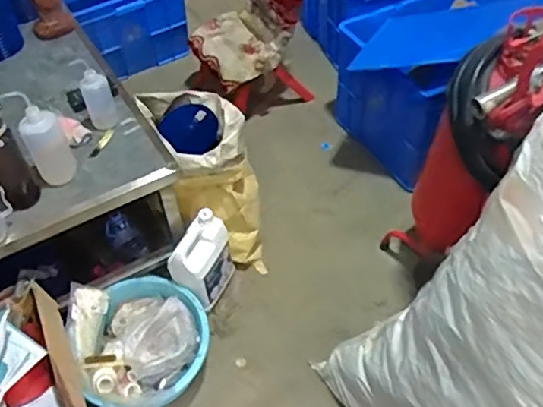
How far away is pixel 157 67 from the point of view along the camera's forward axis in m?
2.561

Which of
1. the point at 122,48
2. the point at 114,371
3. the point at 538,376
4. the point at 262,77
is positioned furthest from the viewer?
the point at 122,48

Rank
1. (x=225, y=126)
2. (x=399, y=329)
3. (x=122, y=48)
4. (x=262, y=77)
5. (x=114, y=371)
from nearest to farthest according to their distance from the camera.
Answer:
1. (x=399, y=329)
2. (x=114, y=371)
3. (x=225, y=126)
4. (x=262, y=77)
5. (x=122, y=48)

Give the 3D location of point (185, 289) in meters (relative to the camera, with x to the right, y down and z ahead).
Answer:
(-0.242, 0.243, 1.606)

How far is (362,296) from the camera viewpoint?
166.5cm

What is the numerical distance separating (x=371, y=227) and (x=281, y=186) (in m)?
0.353

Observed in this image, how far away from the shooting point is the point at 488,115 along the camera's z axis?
3.724ft

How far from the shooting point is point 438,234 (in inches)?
61.49

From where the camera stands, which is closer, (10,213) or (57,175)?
(10,213)

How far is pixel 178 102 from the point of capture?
5.369 feet

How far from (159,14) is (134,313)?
4.348ft

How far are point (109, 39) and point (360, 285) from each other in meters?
1.461

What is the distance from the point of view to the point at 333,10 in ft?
7.544

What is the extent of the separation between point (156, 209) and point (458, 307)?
86.7 centimetres

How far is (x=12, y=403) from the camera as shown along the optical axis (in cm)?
128.2

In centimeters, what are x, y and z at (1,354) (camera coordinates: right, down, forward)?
(-60.3, 33.8, 125.3)

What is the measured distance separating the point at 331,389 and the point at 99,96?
0.968 meters

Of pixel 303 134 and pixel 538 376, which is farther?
pixel 303 134

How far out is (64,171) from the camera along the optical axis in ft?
4.880

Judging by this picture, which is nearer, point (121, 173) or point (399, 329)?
point (399, 329)

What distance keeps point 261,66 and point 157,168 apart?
0.786 meters

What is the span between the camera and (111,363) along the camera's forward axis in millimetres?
1420

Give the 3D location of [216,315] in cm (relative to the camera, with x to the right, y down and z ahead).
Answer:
(-16.0, 32.2, 164.3)
